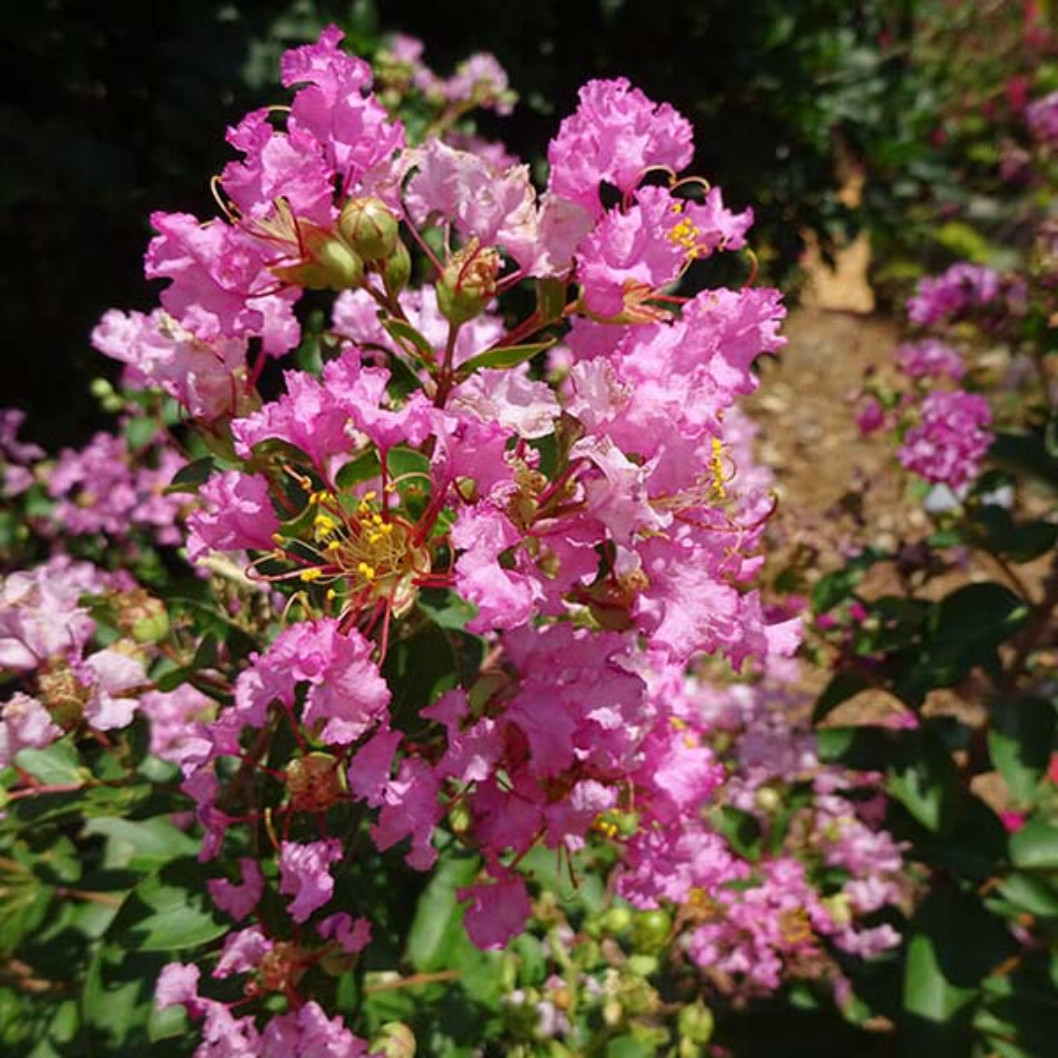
Ignore everything else; how wide is the small green fruit capsule at column 468, row 283?

It measures about 0.9 centimetres.

How far are the green leaf at column 947, row 970 and the dark green leaf at column 439, row 914 from each other?

13.9 centimetres or so.

Guess the length of the small green fruit capsule at column 468, row 283.

Best guess, 1.3 centimetres.

As seen in the photo, which lies farther from the camera: the magenta bloom at column 327, row 678 or the dark green leaf at column 439, row 914?

The dark green leaf, by depth.

How far would I have to move to get from the small green fruit capsule at column 468, row 283 to the pink flower at column 339, row 108 in a straight line?

Somewhere around 3.5 centimetres.

